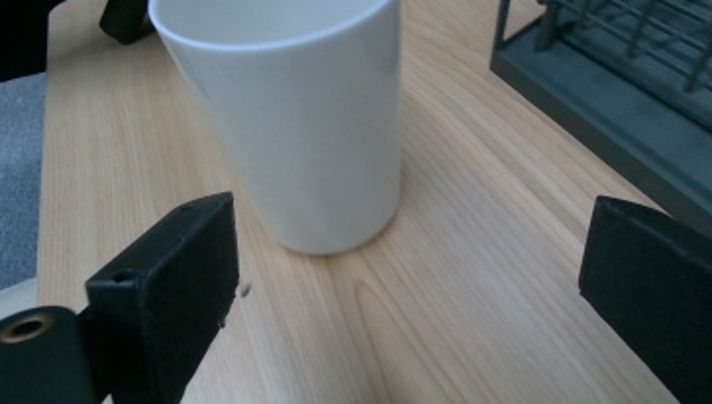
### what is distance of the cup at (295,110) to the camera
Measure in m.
0.115 m

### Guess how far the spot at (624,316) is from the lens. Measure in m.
0.081 m

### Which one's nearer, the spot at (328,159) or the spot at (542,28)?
the spot at (328,159)

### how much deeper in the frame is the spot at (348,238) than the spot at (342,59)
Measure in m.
0.064 m

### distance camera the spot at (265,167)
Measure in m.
0.135 m

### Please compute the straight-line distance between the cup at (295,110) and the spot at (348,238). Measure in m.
0.070 m

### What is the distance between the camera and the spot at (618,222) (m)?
0.081 m

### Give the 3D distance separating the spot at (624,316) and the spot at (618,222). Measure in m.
0.018 m

